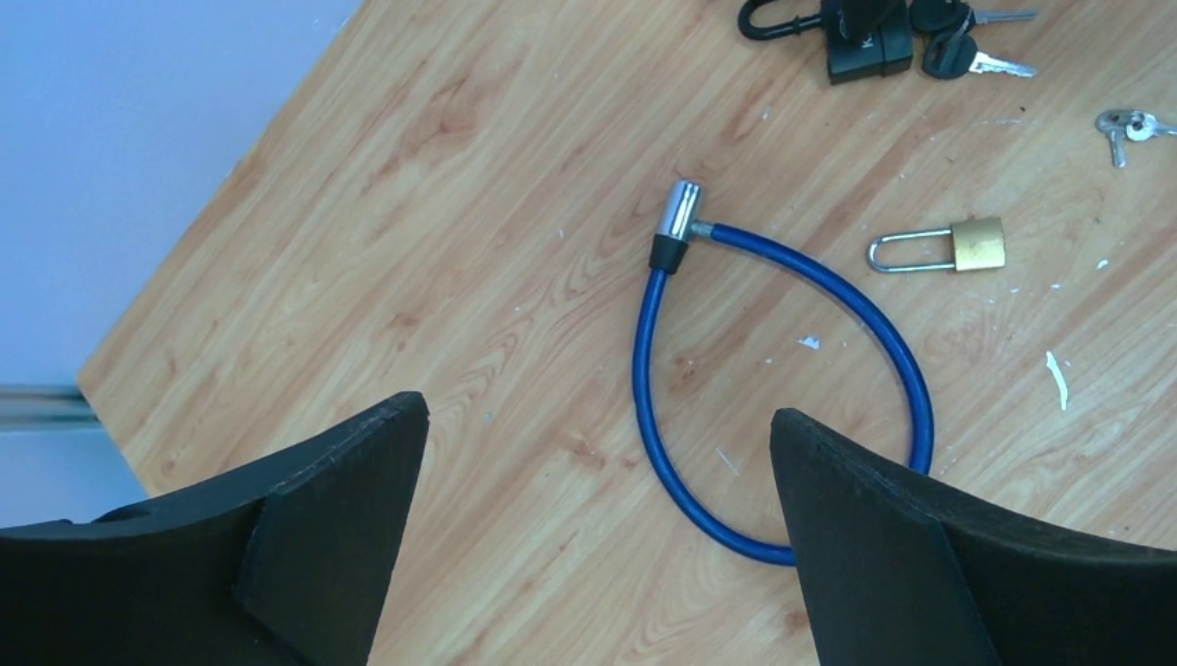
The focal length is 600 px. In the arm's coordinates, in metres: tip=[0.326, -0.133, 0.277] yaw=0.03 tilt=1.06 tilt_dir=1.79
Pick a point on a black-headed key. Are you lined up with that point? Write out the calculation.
Black-headed key: at (954, 58)
Going straight down, the gripper lands at: (725, 428)
Error right in the image ~ 0.147 m
Error up in the image ~ 0.229 m
Image right, in the arm's axes = (cos(yaw), sin(yaw)) = (cos(0.03), sin(0.03)) = (1.000, 0.030)
Image up, in the arm's axes = (-sin(yaw), cos(yaw)) = (-0.030, 1.000)
Move = error right * image right + error up * image up = 0.147 * (1.000, 0.030) + 0.229 * (-0.030, 1.000) = (0.140, 0.233) m
New position = tip + move = (0.326, -0.133) + (0.140, 0.233) = (0.466, 0.100) m
Distance to move = sqrt(0.140**2 + 0.233**2) = 0.272 m
Lined up (within 0.02 m)? 0.272 >= 0.02, so no
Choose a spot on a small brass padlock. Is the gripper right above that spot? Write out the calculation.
Small brass padlock: at (979, 236)
Going straight down, the gripper lands at: (725, 428)
Error right in the image ~ 0.151 m
Error up in the image ~ 0.114 m
Image right, in the arm's axes = (cos(yaw), sin(yaw)) = (cos(0.03), sin(0.03)) = (1.000, 0.030)
Image up, in the arm's axes = (-sin(yaw), cos(yaw)) = (-0.030, 1.000)
Move = error right * image right + error up * image up = 0.151 * (1.000, 0.030) + 0.114 * (-0.030, 1.000) = (0.148, 0.119) m
New position = tip + move = (0.326, -0.133) + (0.148, 0.119) = (0.474, -0.014) m
Distance to move = sqrt(0.148**2 + 0.119**2) = 0.190 m
Lined up (within 0.02 m)? 0.190 >= 0.02, so no
